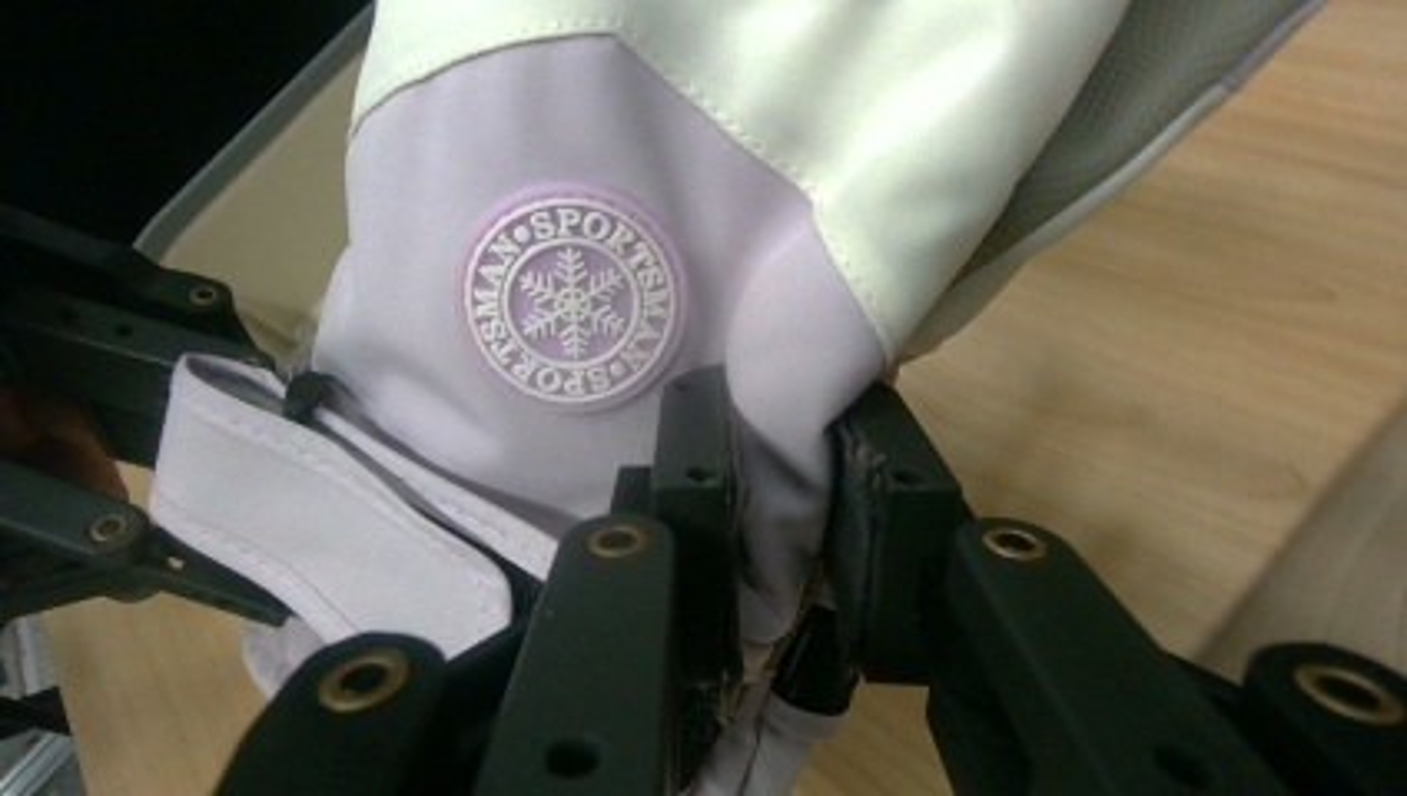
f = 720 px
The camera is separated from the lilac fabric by 95 mm.
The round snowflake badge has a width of 27 mm.
